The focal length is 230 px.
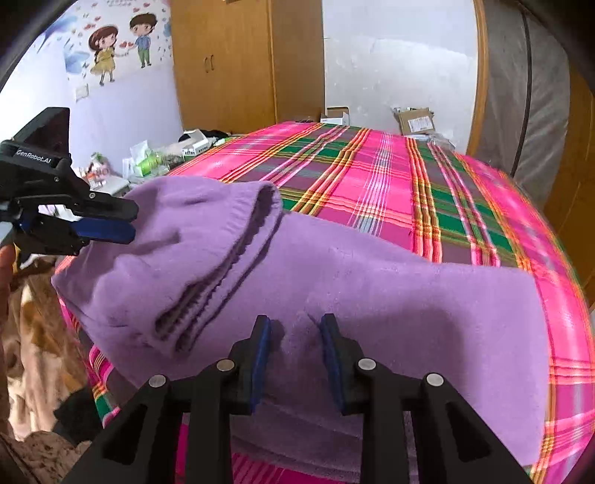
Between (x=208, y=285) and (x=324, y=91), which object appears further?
(x=324, y=91)

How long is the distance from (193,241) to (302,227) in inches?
3.55

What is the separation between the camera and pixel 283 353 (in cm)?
11.5

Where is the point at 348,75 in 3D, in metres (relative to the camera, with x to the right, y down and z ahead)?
(0.333, -1.160, 1.048)

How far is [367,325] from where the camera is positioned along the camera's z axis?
12.0cm

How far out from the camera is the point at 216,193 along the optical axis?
198 millimetres

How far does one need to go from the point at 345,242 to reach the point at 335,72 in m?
1.505

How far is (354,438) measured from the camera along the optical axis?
0.272ft

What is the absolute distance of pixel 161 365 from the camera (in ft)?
0.358

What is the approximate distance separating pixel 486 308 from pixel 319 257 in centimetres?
12.2

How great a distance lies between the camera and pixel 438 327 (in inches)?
4.21

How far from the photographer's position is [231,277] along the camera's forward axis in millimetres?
152

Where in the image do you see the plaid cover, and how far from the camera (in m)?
(372,167), 0.333 m

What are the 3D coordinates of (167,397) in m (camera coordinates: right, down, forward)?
(-0.042, 0.045, 0.056)

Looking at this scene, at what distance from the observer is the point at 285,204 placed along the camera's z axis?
0.250 meters

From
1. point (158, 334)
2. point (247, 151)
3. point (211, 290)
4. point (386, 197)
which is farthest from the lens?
point (247, 151)

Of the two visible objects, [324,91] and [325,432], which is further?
[324,91]

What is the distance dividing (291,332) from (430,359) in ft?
0.264

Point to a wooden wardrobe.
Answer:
(230, 63)
